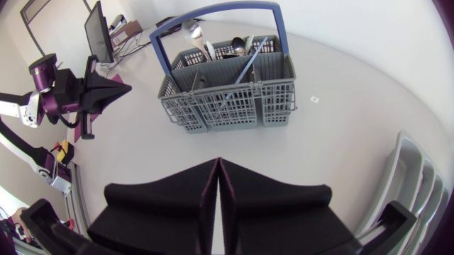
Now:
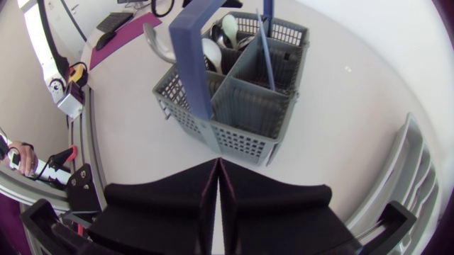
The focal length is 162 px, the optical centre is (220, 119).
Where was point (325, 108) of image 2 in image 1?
[280, 167]
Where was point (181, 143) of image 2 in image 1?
hidden
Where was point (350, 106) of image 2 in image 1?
[315, 154]
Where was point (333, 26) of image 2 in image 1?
[296, 43]
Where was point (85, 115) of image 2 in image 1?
[74, 190]
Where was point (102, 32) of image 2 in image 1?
hidden
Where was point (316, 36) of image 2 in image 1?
hidden
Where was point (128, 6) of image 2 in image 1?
[103, 65]
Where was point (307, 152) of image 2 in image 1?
hidden
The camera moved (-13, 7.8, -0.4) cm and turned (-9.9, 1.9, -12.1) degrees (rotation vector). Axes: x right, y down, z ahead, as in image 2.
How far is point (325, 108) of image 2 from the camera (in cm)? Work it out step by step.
Match in image 1: (280, 167)
Lens distortion: too large to triangulate
Depth by eye: about 26.9 cm
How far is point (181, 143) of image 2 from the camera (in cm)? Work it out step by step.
Match in image 1: hidden, so can't triangulate
Depth by eye: about 27.0 cm
